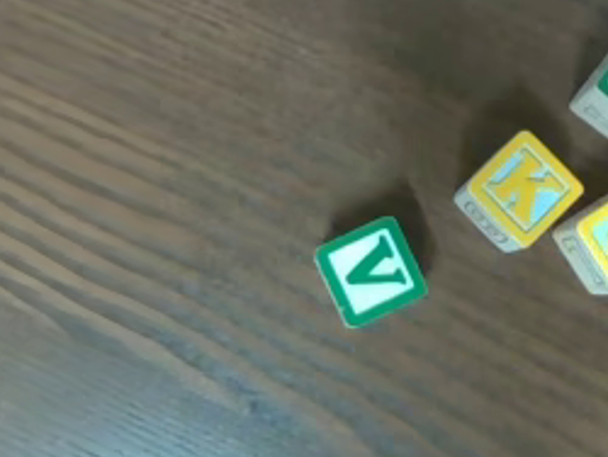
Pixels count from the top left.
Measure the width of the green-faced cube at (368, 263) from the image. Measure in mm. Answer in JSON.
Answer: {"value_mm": 31}
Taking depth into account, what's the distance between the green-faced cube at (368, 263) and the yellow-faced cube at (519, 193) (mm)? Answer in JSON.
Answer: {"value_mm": 57}
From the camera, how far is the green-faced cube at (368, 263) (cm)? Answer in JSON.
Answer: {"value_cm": 26.9}
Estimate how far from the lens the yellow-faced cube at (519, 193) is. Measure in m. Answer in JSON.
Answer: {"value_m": 0.271}
